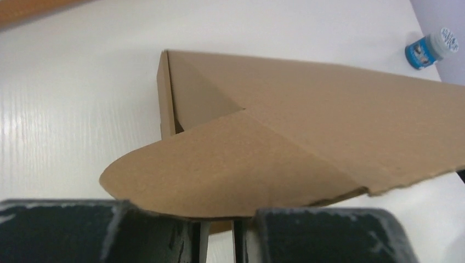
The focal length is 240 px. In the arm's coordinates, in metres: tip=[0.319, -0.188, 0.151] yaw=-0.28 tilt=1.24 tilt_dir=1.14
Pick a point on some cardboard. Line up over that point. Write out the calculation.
Cardboard: pixel (18, 10)
Where the gripper would land: (177, 182)
Gap right in the image ≈ -0.174 m
Gap up in the image ≈ 0.153 m
Image right, in the arm's axes = (cos(yaw), sin(yaw)) = (cos(-0.28), sin(-0.28)) = (0.961, -0.276)
Image up, in the arm's axes = (-sin(yaw), cos(yaw)) = (0.276, 0.961)
Move = gap right * image right + gap up * image up = -0.174 * (0.961, -0.276) + 0.153 * (0.276, 0.961) = (-0.125, 0.195) m
Goal = tip + move = (0.319, -0.188) + (-0.125, 0.195) = (0.194, 0.007) m
Length of the move = sqrt((-0.125)^2 + 0.195^2) = 0.232 m
Already lined up (within 0.02 m)? 0.232 >= 0.02, so no
